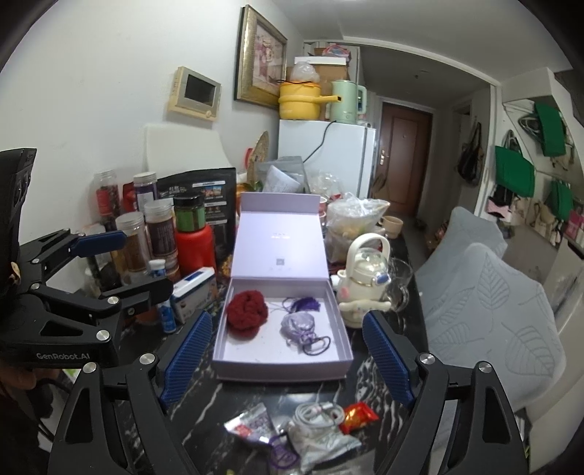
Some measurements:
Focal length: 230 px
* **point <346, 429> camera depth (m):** 0.231
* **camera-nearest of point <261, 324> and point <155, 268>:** point <155, 268>
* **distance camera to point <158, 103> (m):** 0.461
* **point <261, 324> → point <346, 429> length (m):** 0.264
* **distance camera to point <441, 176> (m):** 2.612
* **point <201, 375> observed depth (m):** 0.327
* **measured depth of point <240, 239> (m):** 0.562
